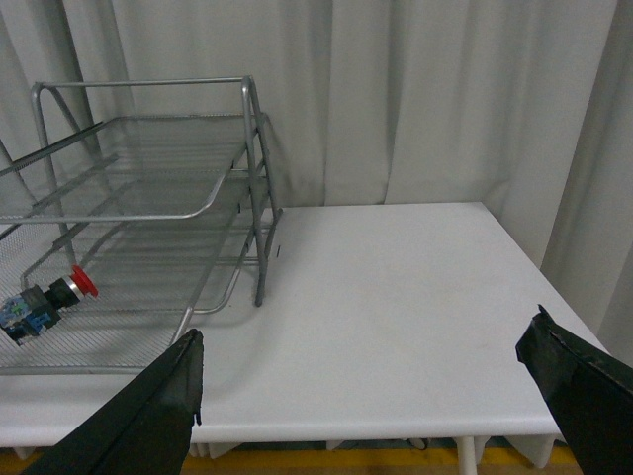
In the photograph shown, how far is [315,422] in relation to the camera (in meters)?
0.375

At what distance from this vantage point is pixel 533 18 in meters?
0.592

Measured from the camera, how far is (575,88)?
1.958 feet

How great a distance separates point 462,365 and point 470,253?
243 millimetres

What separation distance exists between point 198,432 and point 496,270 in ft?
1.508

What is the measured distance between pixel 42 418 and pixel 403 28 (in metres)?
0.685

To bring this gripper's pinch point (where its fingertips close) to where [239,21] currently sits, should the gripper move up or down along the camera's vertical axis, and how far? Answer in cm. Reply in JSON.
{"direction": "up", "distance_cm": 35.6}

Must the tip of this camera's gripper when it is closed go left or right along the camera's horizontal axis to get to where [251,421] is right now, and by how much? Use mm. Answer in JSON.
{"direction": "left", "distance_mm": 71}

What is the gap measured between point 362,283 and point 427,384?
0.609 ft

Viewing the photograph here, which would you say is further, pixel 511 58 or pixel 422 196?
pixel 422 196

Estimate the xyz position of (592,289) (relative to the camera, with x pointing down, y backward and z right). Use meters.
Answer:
(0.088, -0.729, 0.516)

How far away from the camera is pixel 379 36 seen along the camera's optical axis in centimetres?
60.6

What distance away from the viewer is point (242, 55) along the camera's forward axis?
61.7cm

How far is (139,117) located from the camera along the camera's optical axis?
0.664 meters

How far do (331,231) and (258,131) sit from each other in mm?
210

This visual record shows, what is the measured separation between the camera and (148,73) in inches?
24.82

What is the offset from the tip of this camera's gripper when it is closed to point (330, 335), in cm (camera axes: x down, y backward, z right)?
(9.1, -37.6, 0.9)

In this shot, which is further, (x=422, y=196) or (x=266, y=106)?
(x=422, y=196)

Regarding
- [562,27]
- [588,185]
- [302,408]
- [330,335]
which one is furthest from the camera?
[588,185]

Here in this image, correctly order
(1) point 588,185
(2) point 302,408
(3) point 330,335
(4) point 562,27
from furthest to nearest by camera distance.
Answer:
(1) point 588,185
(4) point 562,27
(3) point 330,335
(2) point 302,408

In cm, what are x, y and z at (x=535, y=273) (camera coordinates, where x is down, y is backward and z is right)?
(4.6, -57.9, 32.3)

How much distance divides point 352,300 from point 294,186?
30.0 centimetres

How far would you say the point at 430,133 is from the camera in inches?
27.21

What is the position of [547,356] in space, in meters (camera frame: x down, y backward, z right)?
(0.027, -0.091, 0.054)

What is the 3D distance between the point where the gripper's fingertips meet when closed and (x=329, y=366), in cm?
35.3

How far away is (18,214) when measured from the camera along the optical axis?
41.5 cm

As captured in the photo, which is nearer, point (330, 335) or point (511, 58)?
point (330, 335)
